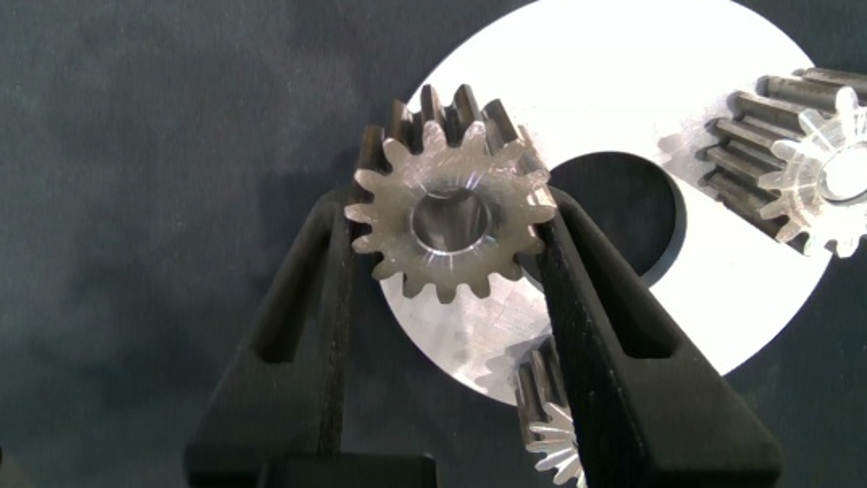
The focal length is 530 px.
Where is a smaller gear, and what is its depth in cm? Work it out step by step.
Position in the image: (452, 228)
Endpoints: (364, 166), (534, 225)
Span in the image = √((534 - 364)² + (225 - 166)²) = 180 px
Physical span ≈ 3.5 cm
Distance from the camera = focal length × physical span / span in the image = 530 × 3.5 / 180 = 10.3 cm
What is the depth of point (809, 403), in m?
0.181
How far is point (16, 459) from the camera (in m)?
0.223
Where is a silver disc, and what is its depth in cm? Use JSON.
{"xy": [677, 79], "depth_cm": 13.7}
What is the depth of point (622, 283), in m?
0.090
